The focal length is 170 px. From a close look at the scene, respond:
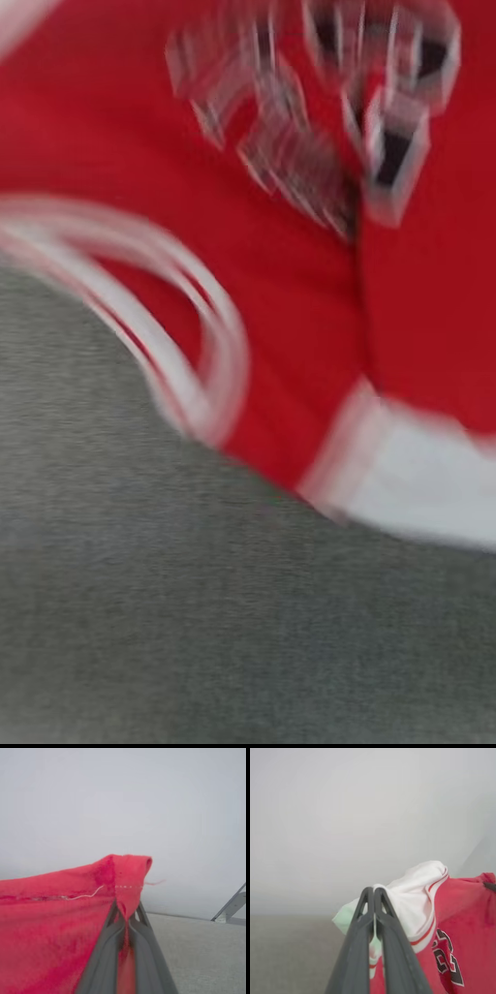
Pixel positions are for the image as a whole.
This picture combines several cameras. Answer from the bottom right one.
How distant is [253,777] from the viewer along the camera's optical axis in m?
0.297

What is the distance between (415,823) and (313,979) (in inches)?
16.94

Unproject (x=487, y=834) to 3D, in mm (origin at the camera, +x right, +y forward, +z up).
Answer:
(428, 615, 136)

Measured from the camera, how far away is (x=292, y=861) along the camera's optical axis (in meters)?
0.417

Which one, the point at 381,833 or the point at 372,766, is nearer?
the point at 372,766

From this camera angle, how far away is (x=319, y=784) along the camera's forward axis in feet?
1.117

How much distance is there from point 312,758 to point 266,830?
0.586 feet

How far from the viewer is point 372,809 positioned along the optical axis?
41.1 cm

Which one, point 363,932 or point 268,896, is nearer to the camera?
point 363,932

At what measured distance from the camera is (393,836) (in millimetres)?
477

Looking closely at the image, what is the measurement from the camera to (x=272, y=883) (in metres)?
0.429

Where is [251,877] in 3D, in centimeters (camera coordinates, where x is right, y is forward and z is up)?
(-29.1, 40.1, -1.6)

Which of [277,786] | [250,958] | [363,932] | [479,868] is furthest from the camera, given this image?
[479,868]

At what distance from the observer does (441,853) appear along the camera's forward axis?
585 mm

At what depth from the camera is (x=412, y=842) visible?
51.4 cm

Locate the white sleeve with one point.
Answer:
(416,891)

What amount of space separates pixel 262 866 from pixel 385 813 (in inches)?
12.85

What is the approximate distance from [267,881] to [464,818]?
0.599m
